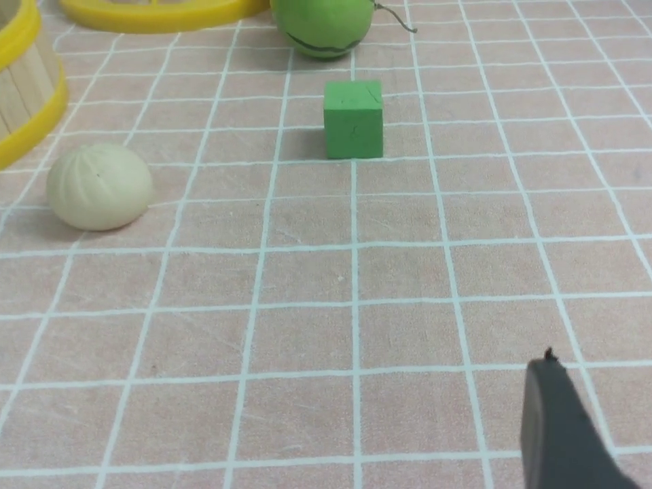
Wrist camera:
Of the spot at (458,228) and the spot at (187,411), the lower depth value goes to the spot at (187,411).
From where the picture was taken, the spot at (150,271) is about 32 cm away.
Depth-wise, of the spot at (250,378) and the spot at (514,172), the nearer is the spot at (250,378).
